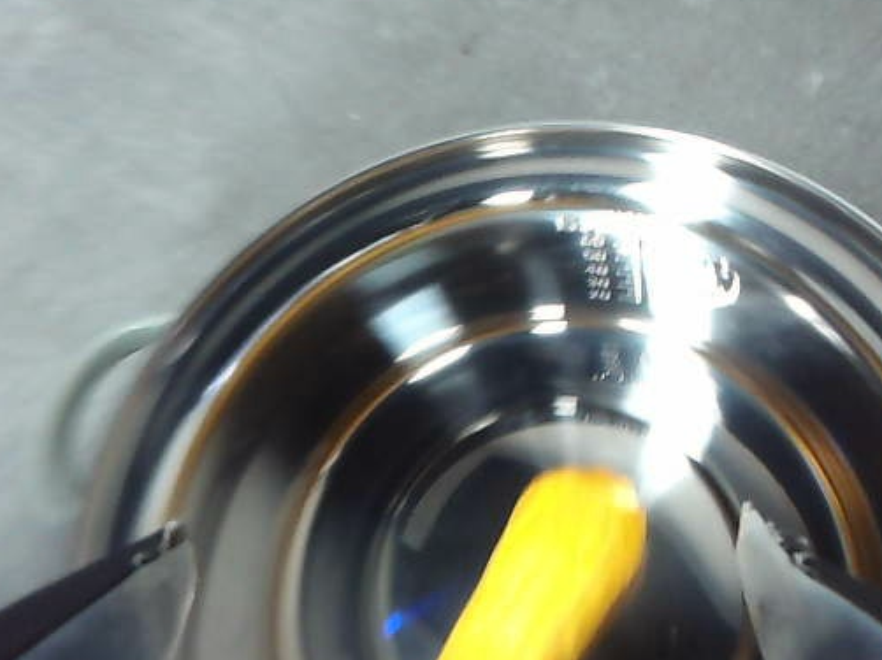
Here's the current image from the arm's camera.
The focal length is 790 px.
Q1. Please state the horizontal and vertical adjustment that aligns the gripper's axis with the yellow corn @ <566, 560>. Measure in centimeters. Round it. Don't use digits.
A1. Three centimetres right and six centimetres down

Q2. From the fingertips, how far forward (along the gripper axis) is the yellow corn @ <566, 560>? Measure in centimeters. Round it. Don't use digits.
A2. Eight centimetres

